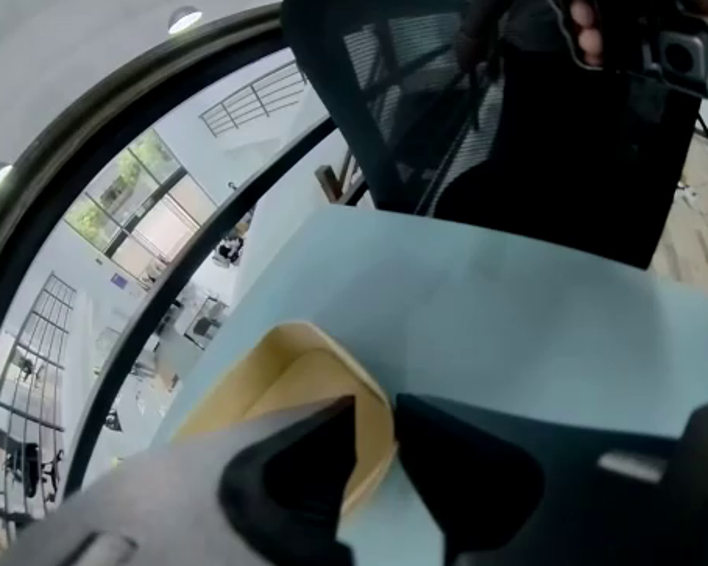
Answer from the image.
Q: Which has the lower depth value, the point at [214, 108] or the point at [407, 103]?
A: The point at [407, 103]
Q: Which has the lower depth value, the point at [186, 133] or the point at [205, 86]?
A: The point at [205, 86]
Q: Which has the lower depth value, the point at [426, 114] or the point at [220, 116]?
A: The point at [426, 114]
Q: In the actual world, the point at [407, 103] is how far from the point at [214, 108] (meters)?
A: Roughly 7.59m
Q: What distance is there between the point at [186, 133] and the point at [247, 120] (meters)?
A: Roughly 2.23m
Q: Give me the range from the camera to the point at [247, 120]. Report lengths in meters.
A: Roughly 4.89m
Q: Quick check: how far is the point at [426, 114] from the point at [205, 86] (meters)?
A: Roughly 0.27m
